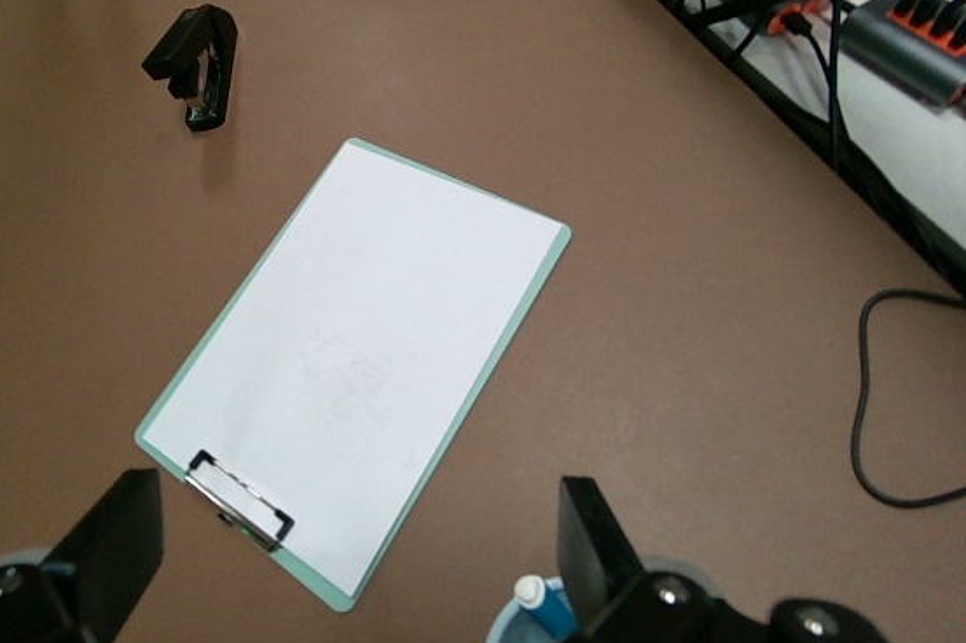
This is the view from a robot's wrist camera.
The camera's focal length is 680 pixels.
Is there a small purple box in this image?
no

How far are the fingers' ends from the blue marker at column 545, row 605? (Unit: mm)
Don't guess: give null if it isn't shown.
189

